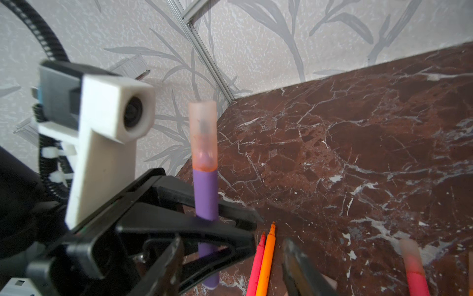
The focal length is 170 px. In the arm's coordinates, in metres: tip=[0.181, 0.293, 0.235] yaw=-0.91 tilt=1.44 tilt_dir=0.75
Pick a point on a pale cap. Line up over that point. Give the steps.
Pale cap: at (203, 136)
Where the gripper would land: (232, 248)
Gap right in the picture ≈ 0.016 m, ignoring height (the point only appears left of the landing spot because of the viewpoint)
Gap up in the picture ≈ 0.029 m
Picture right, in the arm's axes = (cos(yaw), sin(yaw)) = (cos(-0.91), sin(-0.91)) = (0.614, -0.790)
Picture up, in the arm's axes = (-sin(yaw), cos(yaw)) = (0.790, 0.614)
Move = gap right * picture right + gap up * picture up = 0.016 * (0.614, -0.790) + 0.029 * (0.790, 0.614) = (0.033, 0.005) m
New position = tip + move = (0.181, 0.293) + (0.033, 0.005) = (0.214, 0.298) m
Length of the move = sqrt(0.033^2 + 0.005^2) = 0.033 m
Lined up to begin with (within 0.02 m)? 0.033 >= 0.02, so no
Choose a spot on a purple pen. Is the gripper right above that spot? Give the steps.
Purple pen: at (205, 192)
Where the gripper would land: (232, 248)
Gap right in the picture ≈ 0.000 m
Gap up in the picture ≈ 0.019 m
Picture right, in the arm's axes = (cos(yaw), sin(yaw)) = (cos(-0.91), sin(-0.91)) = (0.614, -0.790)
Picture up, in the arm's axes = (-sin(yaw), cos(yaw)) = (0.790, 0.614)
Move = gap right * picture right + gap up * picture up = 0.000 * (0.614, -0.790) + 0.019 * (0.790, 0.614) = (0.015, 0.012) m
New position = tip + move = (0.181, 0.293) + (0.015, 0.012) = (0.196, 0.305) m
Length of the move = sqrt(0.015^2 + 0.012^2) = 0.019 m
Lined up (within 0.02 m)? 0.019 < 0.02, so yes
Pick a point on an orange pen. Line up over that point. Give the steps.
Orange pen: at (267, 256)
Where the gripper would land: (232, 248)
Gap right in the picture ≈ -0.056 m, ignoring height (the point only appears right of the landing spot because of the viewpoint)
Gap up in the picture ≈ 0.081 m, ignoring height (the point only appears below the landing spot because of the viewpoint)
Picture right, in the arm's axes = (cos(yaw), sin(yaw)) = (cos(-0.91), sin(-0.91)) = (0.614, -0.790)
Picture up, in the arm's axes = (-sin(yaw), cos(yaw)) = (0.790, 0.614)
Move = gap right * picture right + gap up * picture up = -0.056 * (0.614, -0.790) + 0.081 * (0.790, 0.614) = (0.030, 0.094) m
New position = tip + move = (0.181, 0.293) + (0.030, 0.094) = (0.211, 0.387) m
Length of the move = sqrt(0.030^2 + 0.094^2) = 0.099 m
Lined up to begin with (within 0.02 m)? 0.099 >= 0.02, so no
